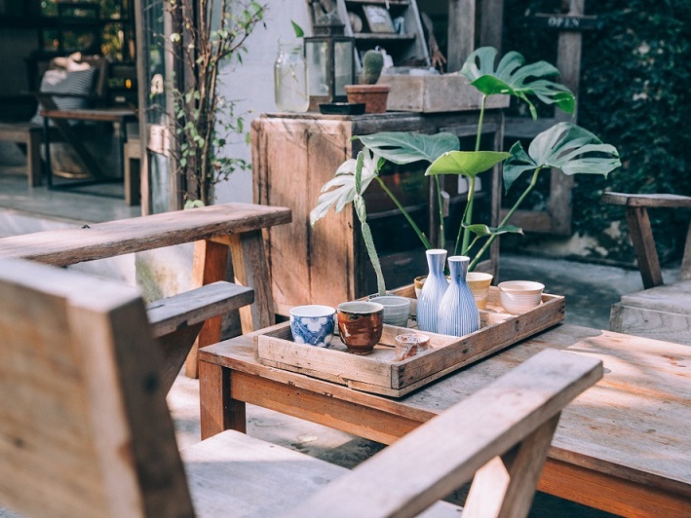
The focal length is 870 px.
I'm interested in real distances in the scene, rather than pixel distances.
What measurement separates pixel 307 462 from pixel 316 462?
0.06 feet

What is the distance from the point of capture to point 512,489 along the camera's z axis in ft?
3.81

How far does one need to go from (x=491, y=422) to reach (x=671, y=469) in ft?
1.83

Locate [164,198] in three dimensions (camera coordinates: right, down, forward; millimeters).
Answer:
(-916, -308, 4399)

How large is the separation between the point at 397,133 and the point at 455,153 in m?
0.41

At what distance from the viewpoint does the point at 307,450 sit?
2682 millimetres

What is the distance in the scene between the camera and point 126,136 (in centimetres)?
598

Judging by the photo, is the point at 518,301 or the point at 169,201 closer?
the point at 518,301

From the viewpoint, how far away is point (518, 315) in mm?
2183

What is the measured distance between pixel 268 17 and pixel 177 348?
249cm

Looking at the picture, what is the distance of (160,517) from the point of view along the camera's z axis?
74 cm

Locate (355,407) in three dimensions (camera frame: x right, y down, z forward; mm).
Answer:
(21, 313, 1840)

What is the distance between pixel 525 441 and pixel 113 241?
150 cm

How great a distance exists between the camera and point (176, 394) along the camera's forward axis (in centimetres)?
318

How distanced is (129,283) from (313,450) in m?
1.86

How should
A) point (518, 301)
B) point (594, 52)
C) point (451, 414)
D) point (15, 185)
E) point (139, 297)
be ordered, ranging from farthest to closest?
point (15, 185)
point (594, 52)
point (518, 301)
point (451, 414)
point (139, 297)

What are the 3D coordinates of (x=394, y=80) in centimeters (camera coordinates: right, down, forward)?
(20, -74, 359)

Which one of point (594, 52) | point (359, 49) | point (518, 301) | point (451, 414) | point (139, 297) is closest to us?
point (139, 297)

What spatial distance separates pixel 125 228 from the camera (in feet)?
8.38

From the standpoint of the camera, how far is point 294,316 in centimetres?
201

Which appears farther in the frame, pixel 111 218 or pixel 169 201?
pixel 111 218

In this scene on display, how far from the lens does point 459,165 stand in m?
2.34
